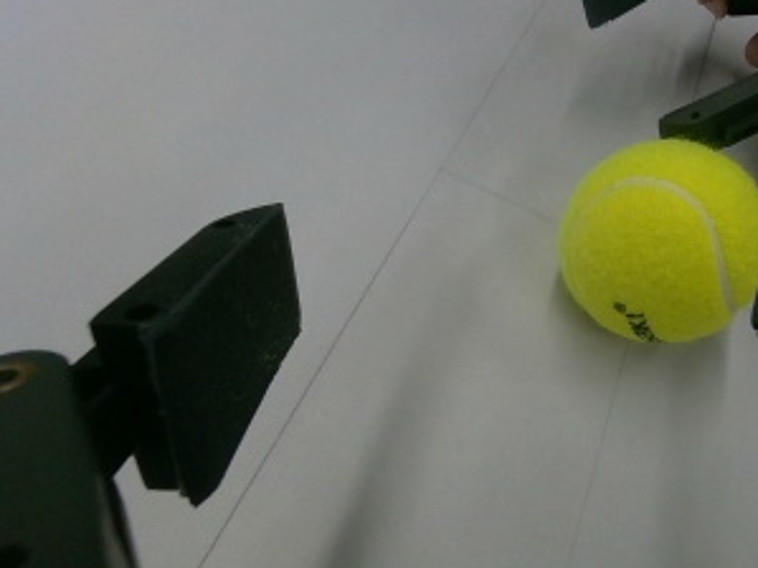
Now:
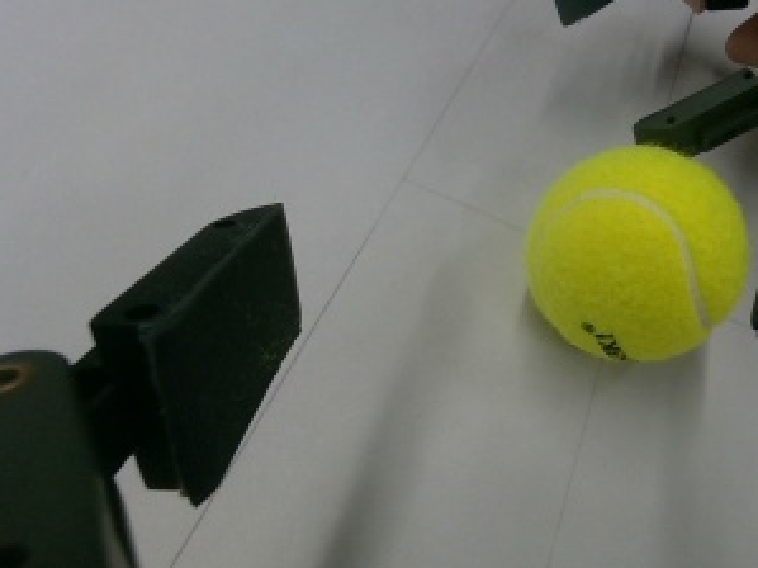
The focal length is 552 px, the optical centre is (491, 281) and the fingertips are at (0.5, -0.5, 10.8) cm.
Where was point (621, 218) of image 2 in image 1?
[654, 204]
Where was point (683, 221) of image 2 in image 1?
[712, 208]
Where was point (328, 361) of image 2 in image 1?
[363, 347]
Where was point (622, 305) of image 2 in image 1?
[653, 285]
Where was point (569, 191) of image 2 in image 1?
[603, 179]
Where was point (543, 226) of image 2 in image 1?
[579, 212]
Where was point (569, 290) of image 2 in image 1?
[602, 271]
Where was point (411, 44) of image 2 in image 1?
[446, 45]
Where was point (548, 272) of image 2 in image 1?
[583, 255]
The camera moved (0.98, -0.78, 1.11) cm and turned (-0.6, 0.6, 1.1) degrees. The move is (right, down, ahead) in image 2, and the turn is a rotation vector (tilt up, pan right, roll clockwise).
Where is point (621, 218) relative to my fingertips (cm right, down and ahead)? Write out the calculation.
Match in image 1: (654, 204)
Lens distortion: small
Corrected for the turn = (654, 204) rotated by (0.6, -0.6, -1.1) degrees = (646, 195)
Shift in x = 646 - 621 = 25 px
Pixels from centre = 646 - 491 = 155 px
Depth = (focal length * move right - pixels from centre * move ahead) / shift = (552 * 0.98 - 155 * 1.11) / 25 = (540.96 - 172.05) / 25 = 368.91 / 25 = 14.8 cm
Right of the camera = (x - centre x) * depth / focal length = (621 - 491) * 14.8 / 552 = 3.5 cm
Down from the camera = (y - centre y) * depth / focal length = (218 - 281) * 14.8 / 552 = -1.7 cm
Offset = (right, down, depth) - fingertips = (3.5, -1.7, 14.8) - (0.5, -0.5, 10.8) = (3.0, -1.2, 4.0) cm
Would closing now pinch that exact spot? no
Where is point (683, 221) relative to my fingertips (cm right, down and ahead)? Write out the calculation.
Match in image 1: (712, 208)
Lens distortion: small
Corrected for the turn = (712, 208) rotated by (0.6, -0.6, -1.1) degrees = (704, 198)
Shift in y = 198 - 221 = -23 px
Pixels from centre = 198 - 281 = -83 px
Depth = (focal length * move down - pixels from centre * move ahead) / shift = (552 * (-0.78) - (-83) * 1.11) / (-23) = (-430.56 - (-92.13)) / (-23) = -338.43 / (-23) = 14.7 cm
Right of the camera = (x - centre x) * depth / focal length = (683 - 491) * 14.7 / 552 = 5.1 cm
Down from the camera = (y - centre y) * depth / focal length = (221 - 281) * 14.7 / 552 = -1.6 cm
Offset = (right, down, depth) - fingertips = (5.1, -1.6, 14.7) - (0.5, -0.5, 10.8) = (4.6, -1.1, 3.9) cm
Would closing now pinch that exact spot? no
